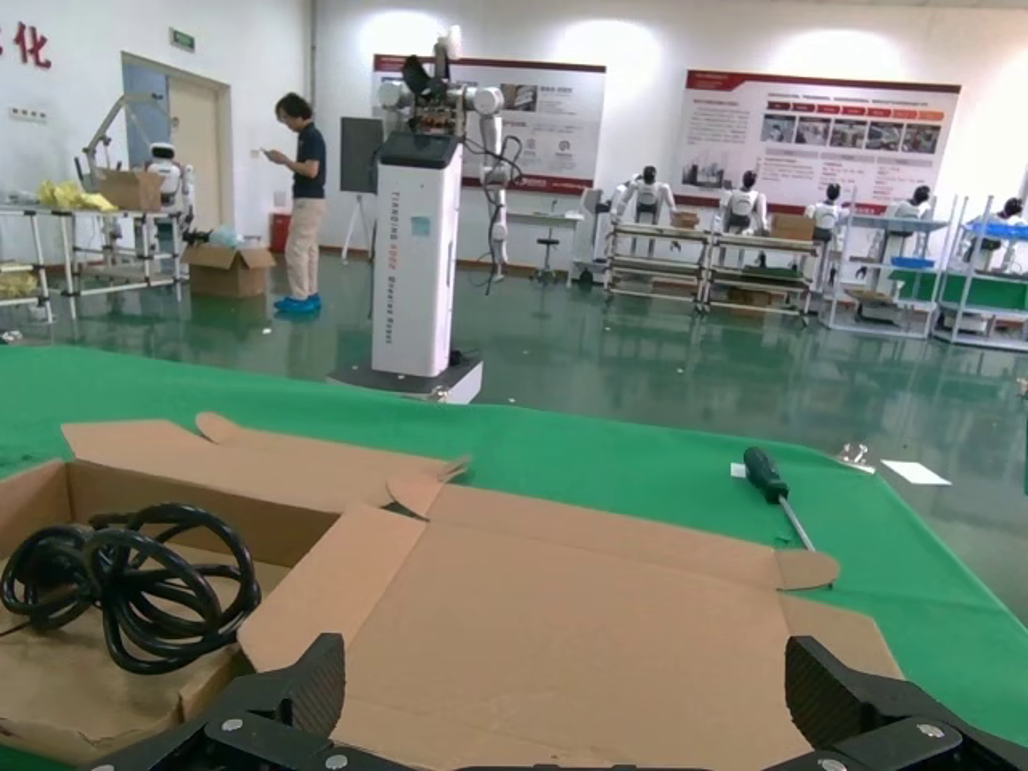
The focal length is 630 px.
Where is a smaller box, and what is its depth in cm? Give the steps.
Location: (791, 225)
Opposite edges: (773, 225), (813, 229)
Span in the image = √((813 − 773)² + (229 − 225)²) = 40 px
True span ≈ 35.9 cm
Depth = focal length × true span ÷ span in the image = 630 × 35.9 ÷ 40 = 565.4 cm
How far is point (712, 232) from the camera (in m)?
6.11
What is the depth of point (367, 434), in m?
0.71
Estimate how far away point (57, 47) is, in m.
4.71
